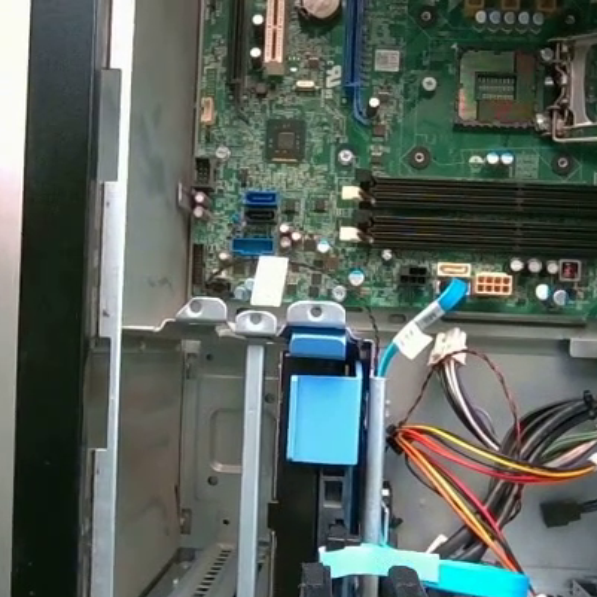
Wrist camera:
| the small chip located at [283, 133] distance from the motherboard located at [383, 148] | 5 cm |
| required jaw opening for the small chip located at [283, 133] | 2 cm |
| the small chip located at [283, 133] observed depth | 31 cm |
